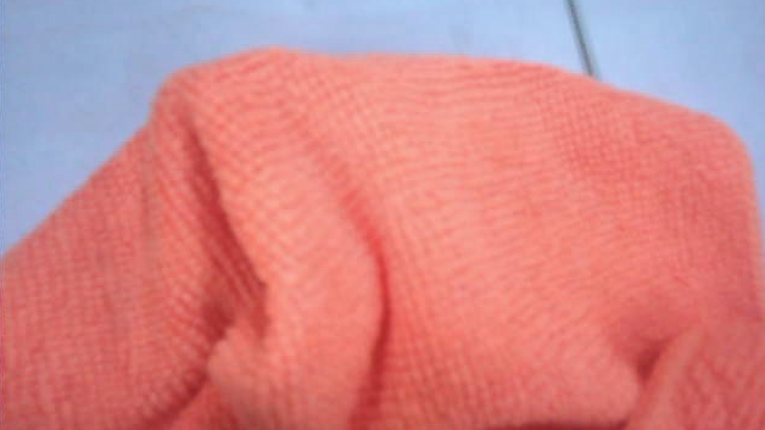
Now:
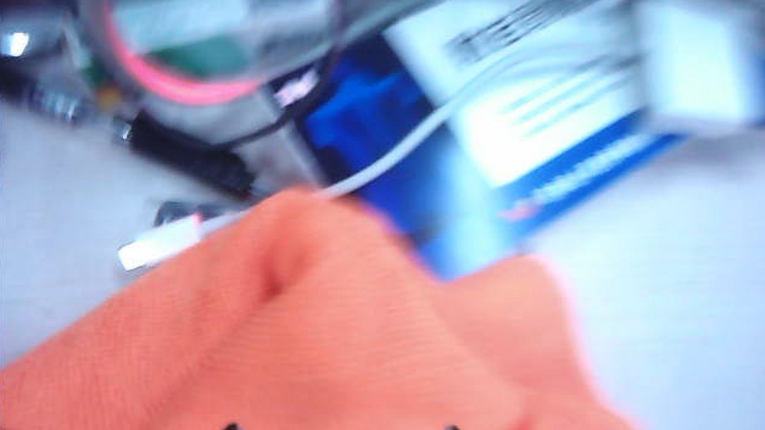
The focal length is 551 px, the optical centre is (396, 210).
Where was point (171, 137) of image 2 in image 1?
out of view
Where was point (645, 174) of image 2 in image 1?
out of view
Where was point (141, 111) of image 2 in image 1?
out of view
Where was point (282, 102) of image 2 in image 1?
out of view
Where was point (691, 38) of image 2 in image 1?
out of view
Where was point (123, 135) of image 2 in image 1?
out of view
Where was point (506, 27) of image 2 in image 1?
out of view
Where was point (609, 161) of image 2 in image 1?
out of view
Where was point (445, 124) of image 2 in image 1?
out of view
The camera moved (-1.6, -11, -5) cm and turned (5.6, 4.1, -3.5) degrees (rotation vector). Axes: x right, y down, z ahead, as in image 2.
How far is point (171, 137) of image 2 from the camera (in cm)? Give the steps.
Match in image 1: out of view, so can't triangulate
Estimated depth ≈ 18.6 cm
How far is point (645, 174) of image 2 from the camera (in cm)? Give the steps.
Match in image 1: out of view, so can't triangulate
Estimated depth ≈ 22.7 cm
